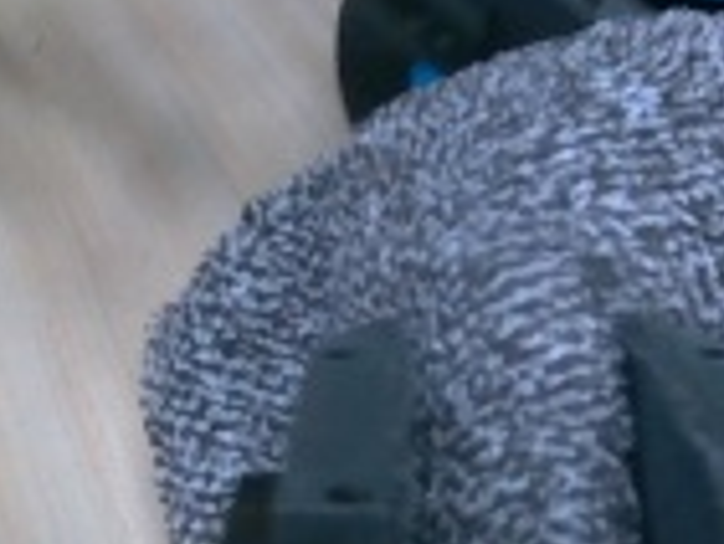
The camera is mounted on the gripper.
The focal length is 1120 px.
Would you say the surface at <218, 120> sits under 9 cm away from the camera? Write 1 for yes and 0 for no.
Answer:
0
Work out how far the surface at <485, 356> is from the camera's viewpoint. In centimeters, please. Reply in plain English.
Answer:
In camera coordinates, the surface at <485, 356> has a depth of 8 cm.
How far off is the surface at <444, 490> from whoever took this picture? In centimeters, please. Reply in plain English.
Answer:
The surface at <444, 490> has a depth from the camera of 7 cm.
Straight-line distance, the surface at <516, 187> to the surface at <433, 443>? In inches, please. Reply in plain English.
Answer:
The surface at <433, 443> lies at a distance from the surface at <516, 187> of about 1 in.
